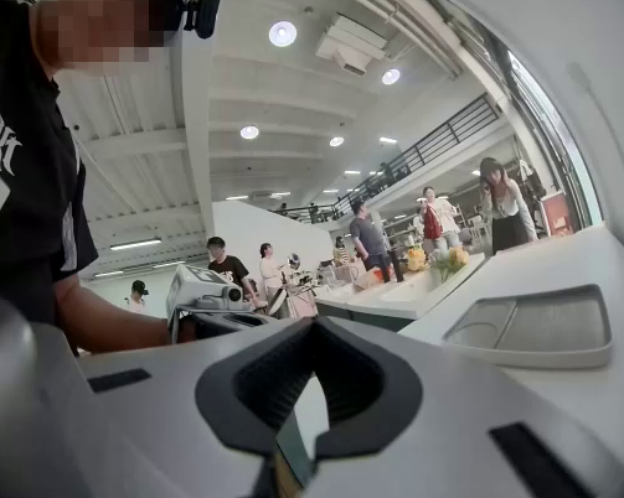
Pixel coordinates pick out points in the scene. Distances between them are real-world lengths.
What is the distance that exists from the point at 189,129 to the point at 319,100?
4.12 meters

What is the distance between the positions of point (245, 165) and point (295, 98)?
252.0cm

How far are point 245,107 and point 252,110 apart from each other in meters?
0.22

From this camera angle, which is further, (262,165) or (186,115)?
(262,165)

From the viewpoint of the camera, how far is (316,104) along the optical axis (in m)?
4.03

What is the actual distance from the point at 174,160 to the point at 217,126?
268.9cm

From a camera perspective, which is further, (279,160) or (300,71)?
(279,160)

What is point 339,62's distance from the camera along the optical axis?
2808 mm

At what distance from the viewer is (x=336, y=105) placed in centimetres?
422.8

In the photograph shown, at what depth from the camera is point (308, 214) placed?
22.424 feet

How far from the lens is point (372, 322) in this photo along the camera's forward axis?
2.386 feet

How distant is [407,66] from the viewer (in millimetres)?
3112

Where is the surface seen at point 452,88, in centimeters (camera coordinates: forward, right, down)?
(332.7, 401.7, -439.5)

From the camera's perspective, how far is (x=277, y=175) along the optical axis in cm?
598.6

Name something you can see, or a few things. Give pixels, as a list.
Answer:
- compartmented metal tray (534,328)

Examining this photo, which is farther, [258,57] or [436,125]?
[436,125]

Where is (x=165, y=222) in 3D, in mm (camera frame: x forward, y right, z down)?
(3057, -2852, -448)

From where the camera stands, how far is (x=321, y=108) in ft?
13.57
